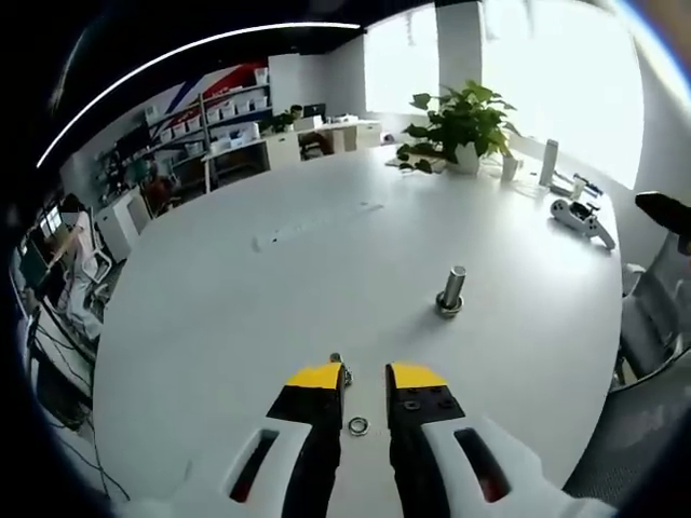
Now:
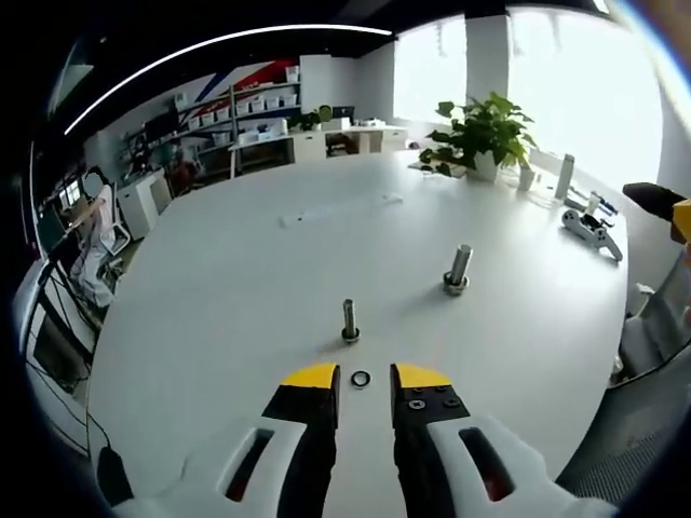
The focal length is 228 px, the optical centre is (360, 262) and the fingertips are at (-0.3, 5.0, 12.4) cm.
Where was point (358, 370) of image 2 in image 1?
[355, 416]
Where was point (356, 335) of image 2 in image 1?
[349, 378]
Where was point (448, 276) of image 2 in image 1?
[441, 298]
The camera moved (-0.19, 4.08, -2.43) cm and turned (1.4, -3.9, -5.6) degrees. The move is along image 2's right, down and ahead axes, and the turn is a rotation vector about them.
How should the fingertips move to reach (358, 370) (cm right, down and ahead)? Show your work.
Match in image 1: (355, 416)
Lens distortion: too large to triangulate
Depth by eye ~ 21.4 cm
Right of the camera ~ -0.2 cm
Down from the camera ~ 10.9 cm
From the fingertips = (right, down, depth) - fingertips = (-0.2, 10.9, 21.4) - (-0.3, 5.0, 12.4) = (0.1, 5.9, 9.0) cm
Between the fingers? no
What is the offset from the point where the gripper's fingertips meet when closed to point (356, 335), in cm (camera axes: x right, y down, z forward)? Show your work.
Match in image 1: (349, 378)
Lens distortion: too large to triangulate
Depth by eye ~ 24.2 cm
Right of the camera ~ -0.5 cm
Down from the camera ~ 7.9 cm
From the fingertips = (right, down, depth) - fingertips = (-0.5, 7.9, 24.2) - (-0.3, 5.0, 12.4) = (-0.2, 2.9, 11.8) cm
Between the fingers? no
